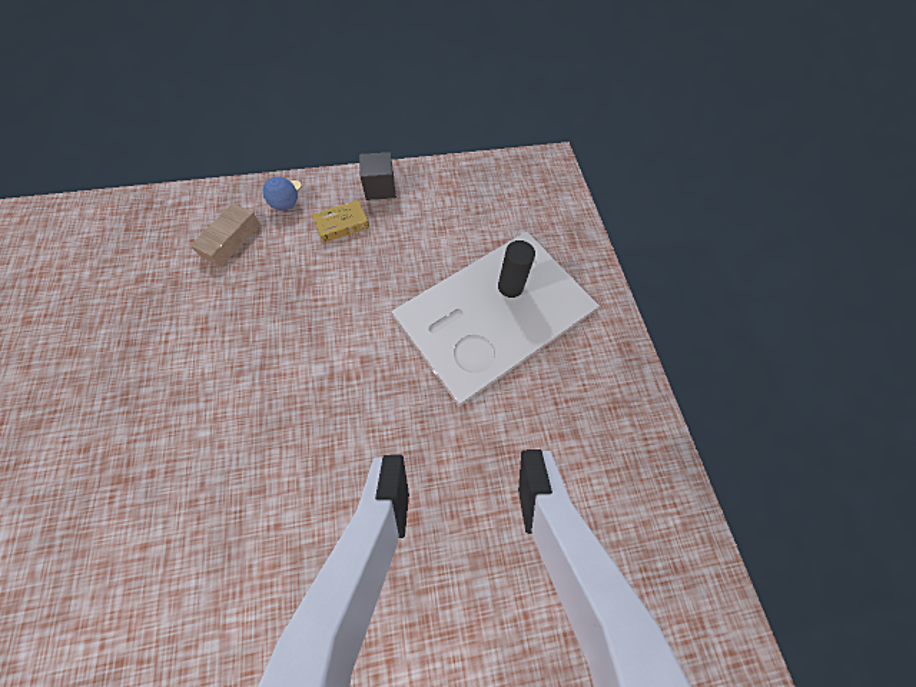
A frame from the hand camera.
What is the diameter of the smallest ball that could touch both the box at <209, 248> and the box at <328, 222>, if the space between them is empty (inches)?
2.6 inches

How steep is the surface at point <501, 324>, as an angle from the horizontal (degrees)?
0 degrees

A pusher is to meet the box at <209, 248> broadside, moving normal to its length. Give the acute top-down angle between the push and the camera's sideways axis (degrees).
22 degrees

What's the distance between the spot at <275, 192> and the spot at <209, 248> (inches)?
3.9 inches

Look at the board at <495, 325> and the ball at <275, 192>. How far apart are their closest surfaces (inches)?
7.7 inches

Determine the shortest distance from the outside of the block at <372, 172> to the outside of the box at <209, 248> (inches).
5.3 inches

